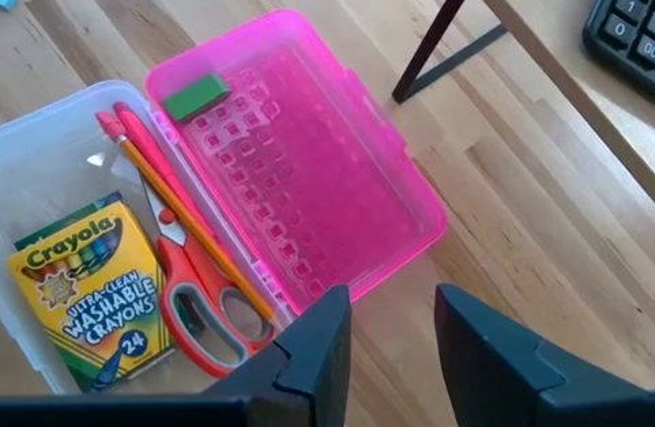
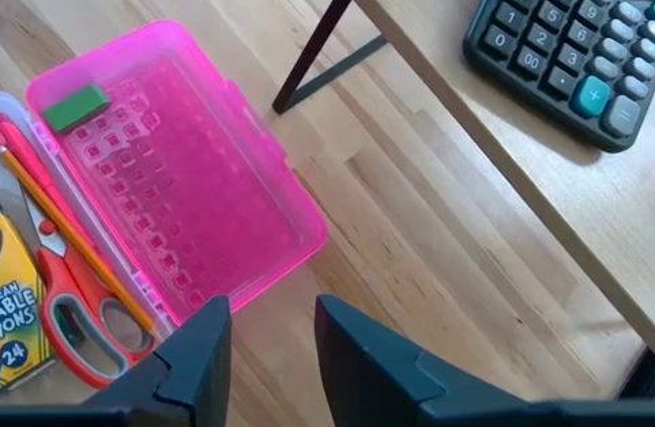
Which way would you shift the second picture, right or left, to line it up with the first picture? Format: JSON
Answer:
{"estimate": "right"}
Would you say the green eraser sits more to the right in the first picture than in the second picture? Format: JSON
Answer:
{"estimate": "yes"}
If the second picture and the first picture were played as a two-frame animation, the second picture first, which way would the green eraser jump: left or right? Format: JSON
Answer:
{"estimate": "right"}
